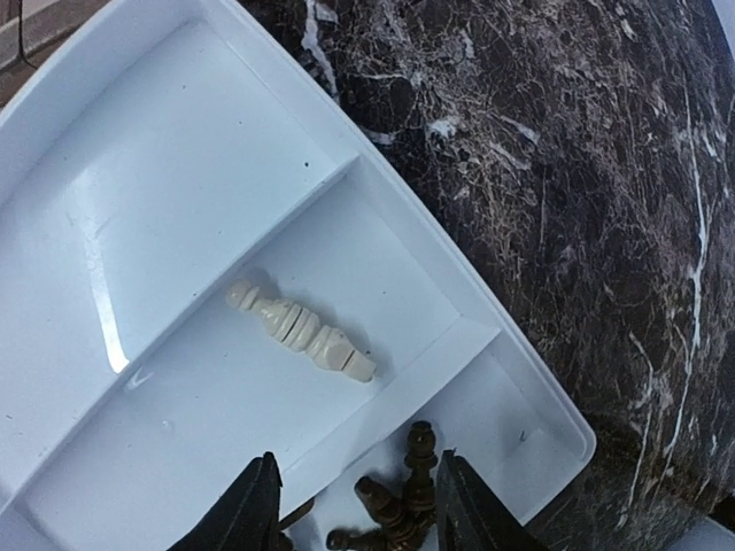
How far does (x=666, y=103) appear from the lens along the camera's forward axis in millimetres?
185

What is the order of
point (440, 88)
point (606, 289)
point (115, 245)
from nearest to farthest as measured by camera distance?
point (115, 245) → point (440, 88) → point (606, 289)

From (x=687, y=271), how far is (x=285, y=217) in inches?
9.94

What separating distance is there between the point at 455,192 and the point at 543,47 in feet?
0.33

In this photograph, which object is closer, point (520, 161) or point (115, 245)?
point (115, 245)

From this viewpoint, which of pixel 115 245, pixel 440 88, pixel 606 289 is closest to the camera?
pixel 115 245

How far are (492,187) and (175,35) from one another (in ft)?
0.52

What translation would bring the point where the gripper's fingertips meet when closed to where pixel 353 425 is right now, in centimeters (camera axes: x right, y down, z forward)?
(-0.2, 0.9, 6.1)

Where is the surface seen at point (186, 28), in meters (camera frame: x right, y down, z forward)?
(-0.073, -0.107, 0.135)

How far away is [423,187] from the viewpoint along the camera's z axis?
0.535 ft

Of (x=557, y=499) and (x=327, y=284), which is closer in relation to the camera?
(x=327, y=284)

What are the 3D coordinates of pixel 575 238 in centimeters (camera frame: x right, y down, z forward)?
(11.1, -1.9, 17.8)

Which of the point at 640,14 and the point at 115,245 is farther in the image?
the point at 640,14

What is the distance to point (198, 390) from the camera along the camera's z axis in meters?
0.15

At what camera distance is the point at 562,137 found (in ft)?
0.57

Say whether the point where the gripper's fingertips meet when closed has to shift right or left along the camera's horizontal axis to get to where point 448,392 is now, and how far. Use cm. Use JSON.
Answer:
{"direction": "right", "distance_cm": 4.1}

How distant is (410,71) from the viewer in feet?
0.52

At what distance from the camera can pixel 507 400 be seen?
0.17m

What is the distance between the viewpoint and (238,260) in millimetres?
149

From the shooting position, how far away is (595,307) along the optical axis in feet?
0.60

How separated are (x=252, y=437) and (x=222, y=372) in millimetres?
32

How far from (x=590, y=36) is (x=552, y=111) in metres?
0.07

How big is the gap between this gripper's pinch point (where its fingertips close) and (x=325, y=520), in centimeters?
9.7

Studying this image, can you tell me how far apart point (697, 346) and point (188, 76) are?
13.73 inches

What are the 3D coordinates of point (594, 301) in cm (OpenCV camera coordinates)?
(12.7, 1.3, 18.4)

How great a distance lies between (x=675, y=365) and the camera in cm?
20.3

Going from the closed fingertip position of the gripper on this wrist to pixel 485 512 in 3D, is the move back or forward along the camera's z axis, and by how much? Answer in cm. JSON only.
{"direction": "back", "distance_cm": 2.8}
